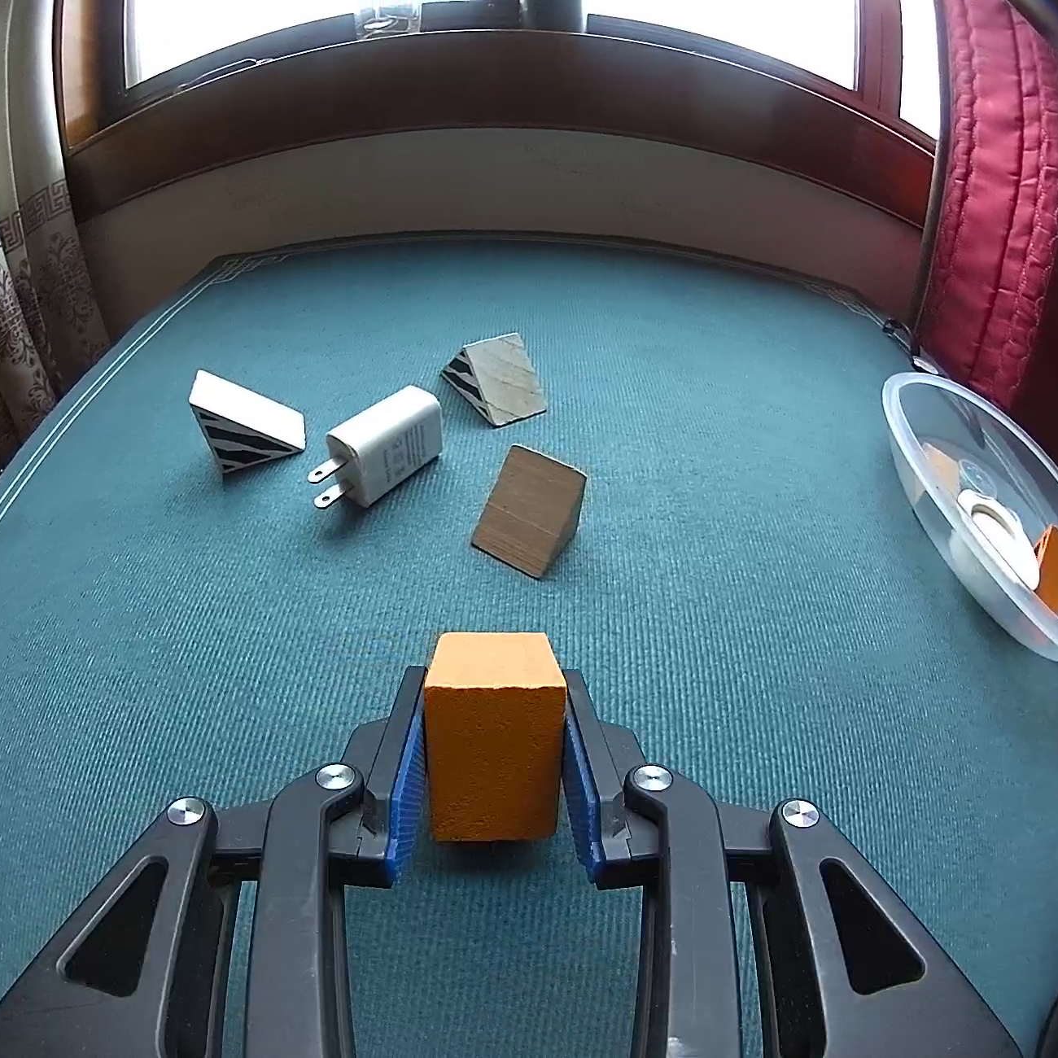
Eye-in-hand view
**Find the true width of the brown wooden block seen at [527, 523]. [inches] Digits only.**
1.3

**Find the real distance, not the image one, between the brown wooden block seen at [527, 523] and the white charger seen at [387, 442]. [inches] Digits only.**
2.3

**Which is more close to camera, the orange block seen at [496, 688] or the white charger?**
orange block

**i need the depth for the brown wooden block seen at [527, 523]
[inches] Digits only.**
6.7

